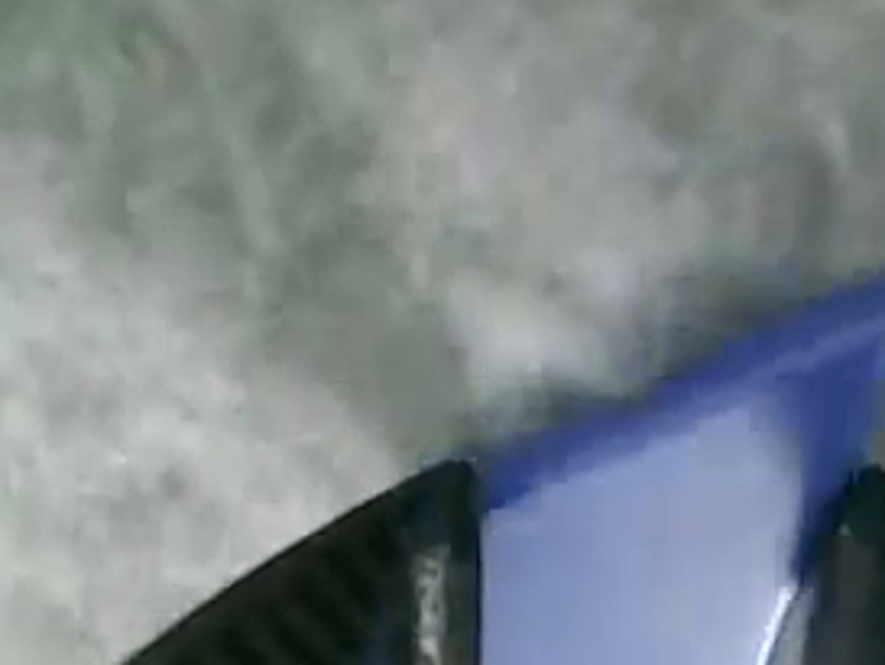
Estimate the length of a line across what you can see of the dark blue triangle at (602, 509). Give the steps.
Real size: about 2.9 cm
Opposite edges: (481, 458), (797, 591)
Apparent size = sqrt((797 - 481)^2 + (591 - 458)^2) = 343 px
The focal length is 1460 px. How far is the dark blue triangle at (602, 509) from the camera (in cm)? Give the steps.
Distance from the camera = focal length * real size / apparent size = 1460 * 2.9 / 343 = 12.3 cm
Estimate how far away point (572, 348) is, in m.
0.121
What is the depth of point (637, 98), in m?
0.110
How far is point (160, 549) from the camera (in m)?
0.132
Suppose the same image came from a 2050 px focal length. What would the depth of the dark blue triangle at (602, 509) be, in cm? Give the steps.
Distance from the camera = focal length * real size / apparent size = 2050 * 2.9 / 343 = 17.3 cm
